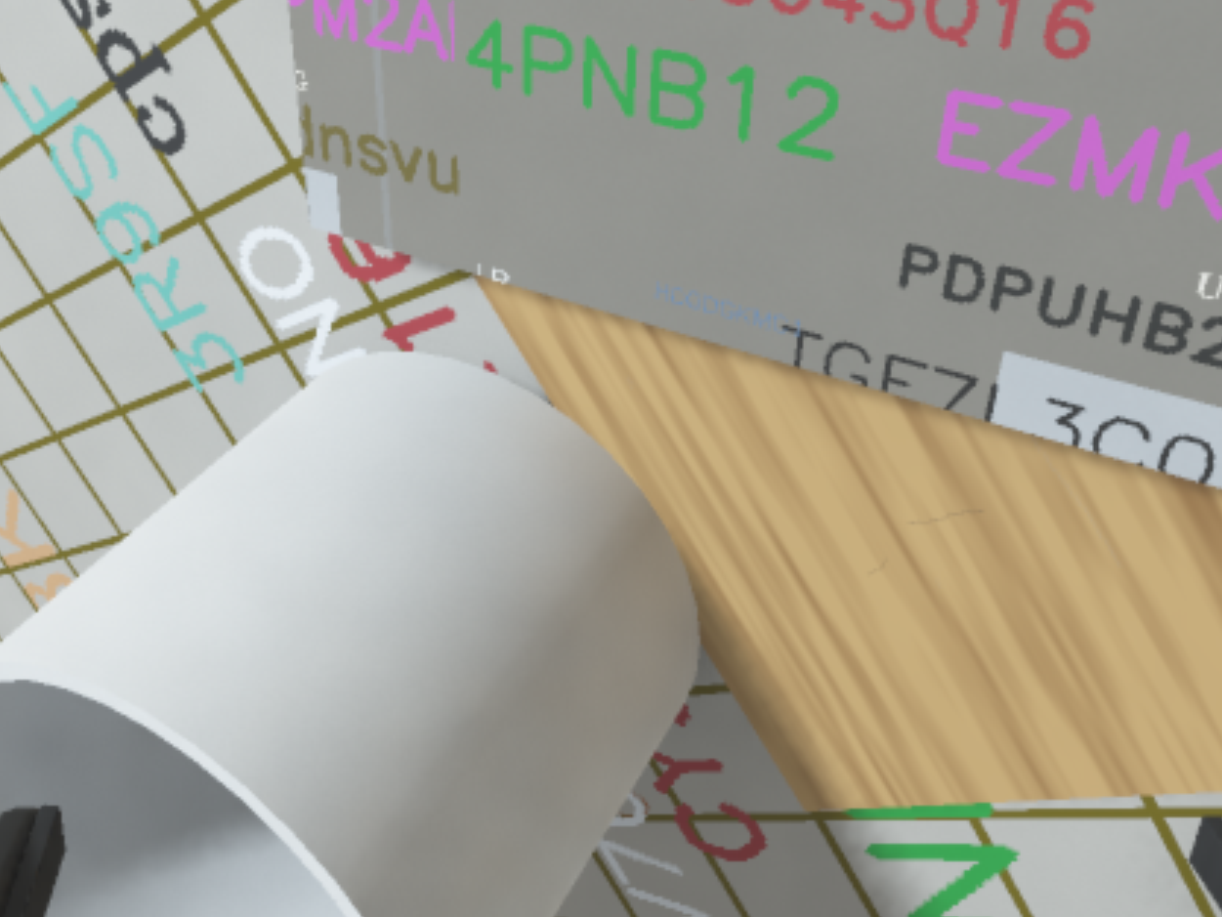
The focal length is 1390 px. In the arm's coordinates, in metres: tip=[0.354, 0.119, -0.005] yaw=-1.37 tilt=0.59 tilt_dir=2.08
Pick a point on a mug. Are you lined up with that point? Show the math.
Mug: pixel (367, 707)
Going straight down, the gripper lands at: (975, 251)
Offset right in the picture ≈ -0.050 m
Offset up in the picture ≈ -0.059 m
Picture right, in the arm's axes = (cos(yaw), sin(yaw)) = (cos(-1.37), sin(-1.37)) = (0.199, -0.980)
Picture up, in the arm's axes = (-sin(yaw), cos(yaw)) = (0.980, 0.199)
Move = offset right × picture right + offset up × picture up = -0.050 × (0.199, -0.980) + (-0.059) × (0.980, 0.199) = (-0.068, 0.037) m
Goal = tip + move = (0.354, 0.119) + (-0.068, 0.037) = (0.286, 0.156) m
Length of the move = √((-0.068)² + 0.037²) = 0.077 m
Lined up (within 0.02 m)? 0.077 ≥ 0.02, so no
